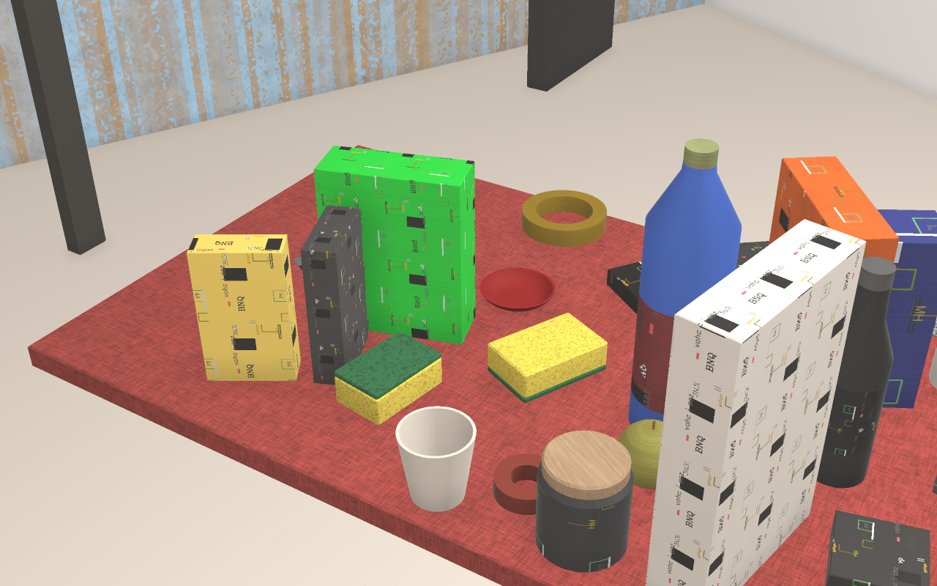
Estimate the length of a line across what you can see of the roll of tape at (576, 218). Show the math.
Physical size ≈ 11.0 cm
Edge pixels: (522, 218), (606, 218)
Size in pixels = 606 - 522 = 84 px
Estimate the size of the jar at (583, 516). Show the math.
Physical size ≈ 12.1 cm
Edge pixels: (582, 571), (586, 431)
Size in pixels = √((586 - 582)² + (571 - 431)²) = 140 px
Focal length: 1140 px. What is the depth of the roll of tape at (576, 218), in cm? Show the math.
Distance = focal length × physical size / size in pixels = 1140 × 11.0 / 84 = 149.3 cm
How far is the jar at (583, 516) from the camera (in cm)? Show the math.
Distance = focal length × physical size / size in pixels = 1140 × 12.1 / 140 = 98.5 cm
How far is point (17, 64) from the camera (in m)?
3.500
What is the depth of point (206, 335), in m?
1.212
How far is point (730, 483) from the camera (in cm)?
87.6
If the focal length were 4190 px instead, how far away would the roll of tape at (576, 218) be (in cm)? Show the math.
Distance = focal length × physical size / size in pixels = 4190 × 11.0 / 84 = 548.7 cm
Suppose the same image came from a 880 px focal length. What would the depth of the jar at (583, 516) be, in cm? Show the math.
Distance = focal length × physical size / size in pixels = 880 × 12.1 / 140 = 76.1 cm
